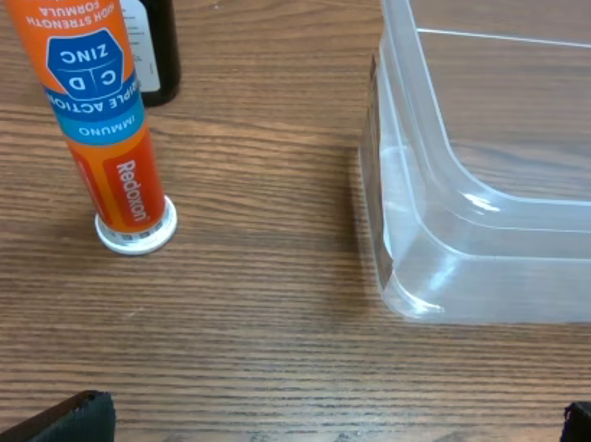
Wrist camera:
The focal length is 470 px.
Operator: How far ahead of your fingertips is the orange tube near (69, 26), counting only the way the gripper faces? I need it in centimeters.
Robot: 6.0
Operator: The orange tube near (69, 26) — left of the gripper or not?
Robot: Yes.
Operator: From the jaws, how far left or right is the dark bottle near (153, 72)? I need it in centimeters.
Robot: 9.1 left
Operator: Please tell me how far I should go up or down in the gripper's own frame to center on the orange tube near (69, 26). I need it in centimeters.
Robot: 7.2 up
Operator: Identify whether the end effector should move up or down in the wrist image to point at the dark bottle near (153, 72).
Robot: up
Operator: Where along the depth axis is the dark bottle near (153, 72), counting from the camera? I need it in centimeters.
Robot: 23.3
